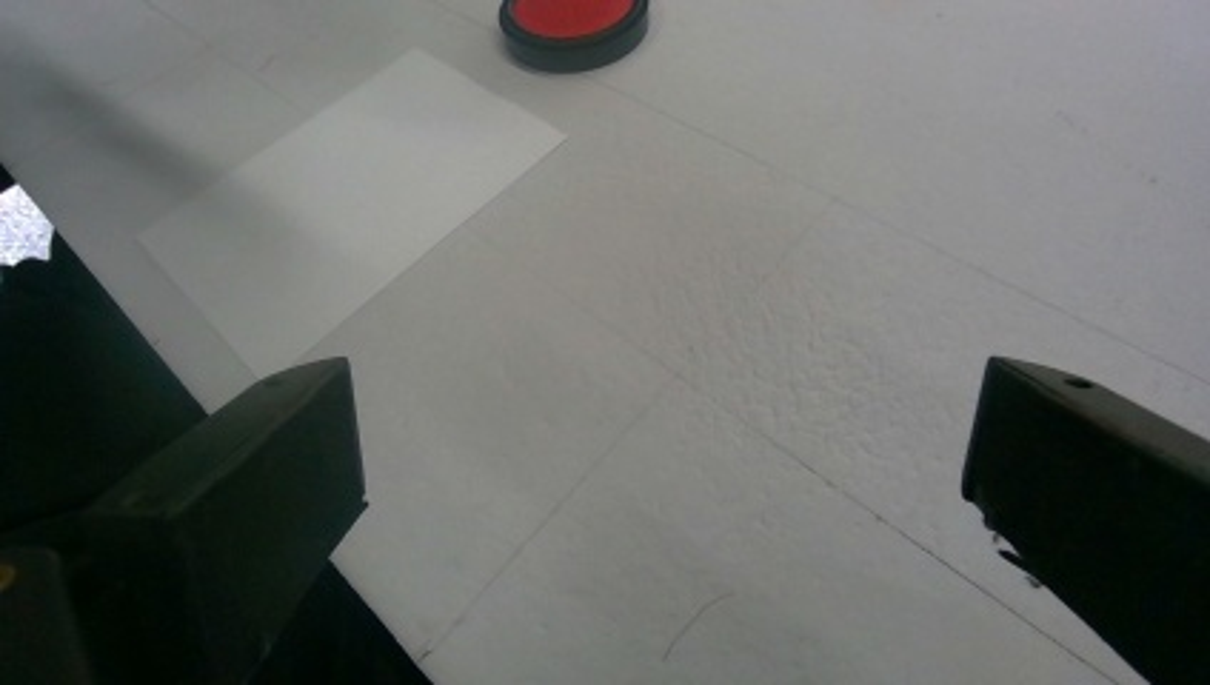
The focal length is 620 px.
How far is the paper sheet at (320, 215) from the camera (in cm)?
25.2
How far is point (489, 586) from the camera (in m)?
0.17
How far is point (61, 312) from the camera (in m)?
0.24
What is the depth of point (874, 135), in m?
0.24
